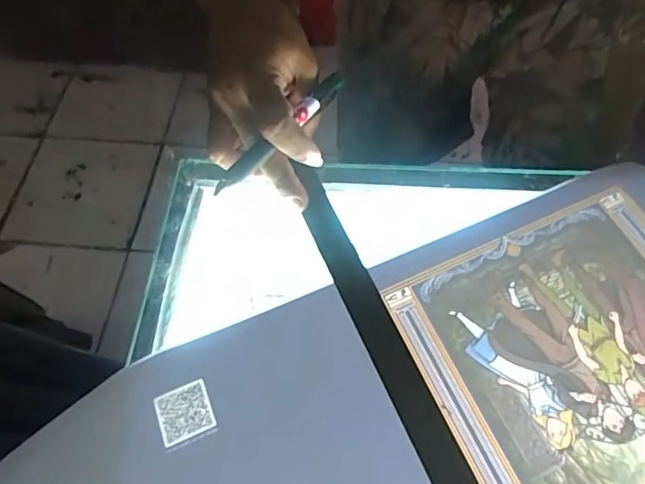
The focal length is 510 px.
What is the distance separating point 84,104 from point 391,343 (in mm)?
1317

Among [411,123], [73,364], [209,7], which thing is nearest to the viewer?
[209,7]

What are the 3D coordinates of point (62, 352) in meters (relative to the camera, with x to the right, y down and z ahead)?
(-0.520, 0.223, 1.079)

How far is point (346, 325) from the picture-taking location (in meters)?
0.312

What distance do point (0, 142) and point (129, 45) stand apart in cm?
39.0

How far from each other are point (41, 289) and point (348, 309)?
1005 millimetres

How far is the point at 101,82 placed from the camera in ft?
4.623

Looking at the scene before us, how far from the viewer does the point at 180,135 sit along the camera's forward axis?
131.1 cm

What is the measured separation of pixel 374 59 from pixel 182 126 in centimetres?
85.8

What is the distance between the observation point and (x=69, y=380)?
1083mm

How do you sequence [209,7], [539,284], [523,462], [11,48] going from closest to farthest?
1. [523,462]
2. [539,284]
3. [209,7]
4. [11,48]

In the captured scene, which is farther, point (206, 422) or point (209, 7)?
point (209, 7)

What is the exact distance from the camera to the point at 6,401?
0.969 m

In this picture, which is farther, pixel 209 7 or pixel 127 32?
pixel 127 32

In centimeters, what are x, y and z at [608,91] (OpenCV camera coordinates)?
(25.8, -13.6, 43.7)

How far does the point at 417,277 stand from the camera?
0.326 m

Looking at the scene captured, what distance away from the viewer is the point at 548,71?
1.500ft

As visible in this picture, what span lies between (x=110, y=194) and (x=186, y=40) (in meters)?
0.472

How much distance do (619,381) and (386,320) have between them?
141 mm

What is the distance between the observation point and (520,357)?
0.297m

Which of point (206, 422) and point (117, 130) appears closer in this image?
point (206, 422)

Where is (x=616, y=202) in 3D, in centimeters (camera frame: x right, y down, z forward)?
(20.5, -2.7, 33.7)

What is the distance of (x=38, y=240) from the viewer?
3.903ft
